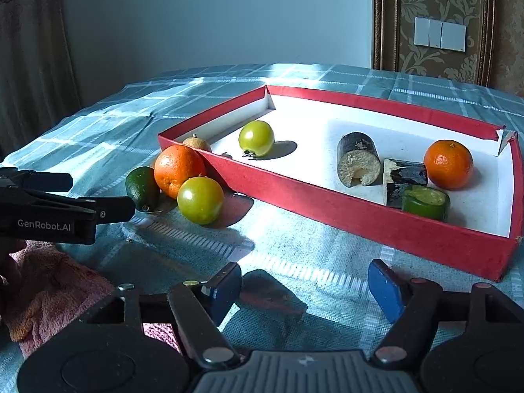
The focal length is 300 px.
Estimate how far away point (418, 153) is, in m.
0.280
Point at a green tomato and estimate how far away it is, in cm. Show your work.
Pixel: (255, 138)
Edges: (256, 120), (256, 157)
Apparent size = 157 − 120 = 37 px
True size ≈ 3.5 cm
Distance from the camera = focal length × true size ÷ apparent size = 300 × 3.5 ÷ 37 = 28.4 cm
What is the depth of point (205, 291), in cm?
9.7
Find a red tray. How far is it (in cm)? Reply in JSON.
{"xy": [347, 211], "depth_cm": 17.9}
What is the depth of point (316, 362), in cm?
5.4
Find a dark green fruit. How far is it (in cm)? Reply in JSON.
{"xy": [141, 187], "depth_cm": 21.2}
